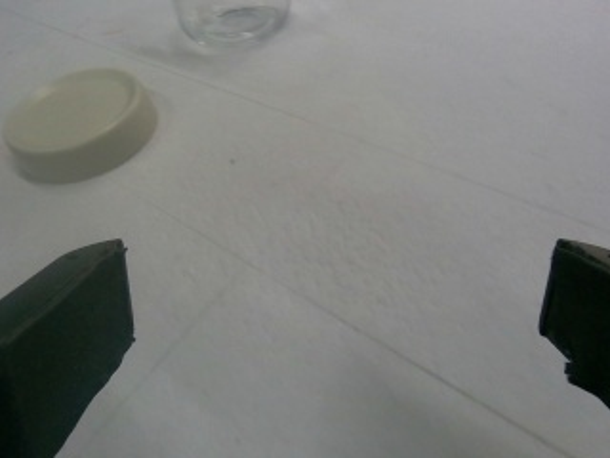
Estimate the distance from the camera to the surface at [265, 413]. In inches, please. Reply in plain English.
From the lens, the surface at [265, 413] is about 5.8in away.
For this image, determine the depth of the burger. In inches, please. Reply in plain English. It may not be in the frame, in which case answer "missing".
missing
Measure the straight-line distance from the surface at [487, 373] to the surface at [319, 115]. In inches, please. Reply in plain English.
Taking depth into account, the surface at [487, 373] and the surface at [319, 115] are 6.4in apart.
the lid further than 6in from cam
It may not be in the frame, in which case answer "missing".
yes
